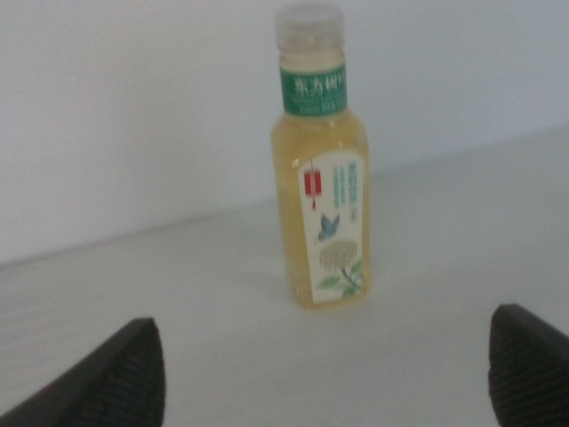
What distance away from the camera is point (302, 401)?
0.337 meters

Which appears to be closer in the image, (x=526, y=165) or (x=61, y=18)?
(x=61, y=18)

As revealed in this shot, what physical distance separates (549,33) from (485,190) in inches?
6.51

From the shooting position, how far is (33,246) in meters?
0.490

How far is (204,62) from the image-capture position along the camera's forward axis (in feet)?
1.436

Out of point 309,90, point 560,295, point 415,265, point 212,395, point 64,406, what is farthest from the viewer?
point 415,265

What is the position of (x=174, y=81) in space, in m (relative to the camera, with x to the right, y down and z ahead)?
(-0.088, -0.107, 0.441)

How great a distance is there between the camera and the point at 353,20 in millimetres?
454

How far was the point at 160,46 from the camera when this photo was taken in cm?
42.5

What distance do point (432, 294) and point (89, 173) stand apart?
0.990 ft

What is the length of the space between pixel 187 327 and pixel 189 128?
6.68 inches

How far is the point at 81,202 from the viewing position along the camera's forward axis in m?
0.480

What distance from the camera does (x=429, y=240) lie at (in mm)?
467

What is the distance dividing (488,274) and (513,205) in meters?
0.109

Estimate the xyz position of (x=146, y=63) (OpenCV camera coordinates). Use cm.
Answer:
(-10.8, -11.8, 43.0)

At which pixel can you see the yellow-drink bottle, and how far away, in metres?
(324,167), 0.332 metres

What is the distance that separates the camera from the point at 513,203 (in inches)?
19.69

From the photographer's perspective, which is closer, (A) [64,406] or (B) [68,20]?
(A) [64,406]
